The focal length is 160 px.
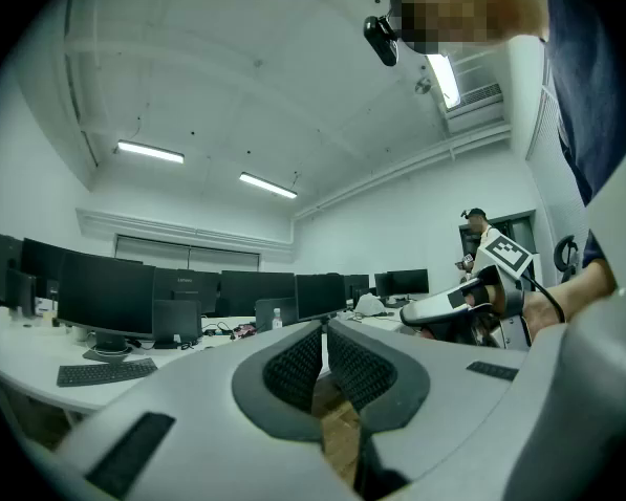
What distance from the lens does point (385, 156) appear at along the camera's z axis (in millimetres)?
2592

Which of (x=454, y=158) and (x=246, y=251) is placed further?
(x=246, y=251)

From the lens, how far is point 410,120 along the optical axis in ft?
5.895

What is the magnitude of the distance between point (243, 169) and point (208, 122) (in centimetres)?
116.2

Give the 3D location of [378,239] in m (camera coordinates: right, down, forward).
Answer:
(1.175, -0.196, 2.728)

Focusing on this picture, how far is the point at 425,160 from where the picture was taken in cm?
198.3

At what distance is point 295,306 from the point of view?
120.4 centimetres

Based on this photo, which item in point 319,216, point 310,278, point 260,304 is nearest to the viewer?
point 260,304

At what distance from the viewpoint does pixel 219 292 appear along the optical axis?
3.934 ft

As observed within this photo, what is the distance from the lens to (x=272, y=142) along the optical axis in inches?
94.76

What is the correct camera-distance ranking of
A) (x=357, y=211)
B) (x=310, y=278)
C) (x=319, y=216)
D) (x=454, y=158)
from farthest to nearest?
(x=319, y=216)
(x=357, y=211)
(x=454, y=158)
(x=310, y=278)

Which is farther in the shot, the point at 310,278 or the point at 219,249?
the point at 219,249

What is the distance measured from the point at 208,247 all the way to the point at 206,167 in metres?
1.821

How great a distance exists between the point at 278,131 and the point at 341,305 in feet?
8.882

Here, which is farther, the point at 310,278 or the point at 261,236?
the point at 261,236

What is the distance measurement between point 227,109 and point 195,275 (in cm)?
240.2

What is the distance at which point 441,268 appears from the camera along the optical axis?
190.1 cm

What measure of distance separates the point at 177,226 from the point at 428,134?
4.892 meters

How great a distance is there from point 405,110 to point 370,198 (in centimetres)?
167.0

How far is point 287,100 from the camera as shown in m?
1.640

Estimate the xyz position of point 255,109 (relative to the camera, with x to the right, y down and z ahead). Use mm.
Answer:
(-875, -2056, 1794)

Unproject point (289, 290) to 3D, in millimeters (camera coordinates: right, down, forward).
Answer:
(-200, 348, 1345)

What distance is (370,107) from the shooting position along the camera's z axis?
1728 mm
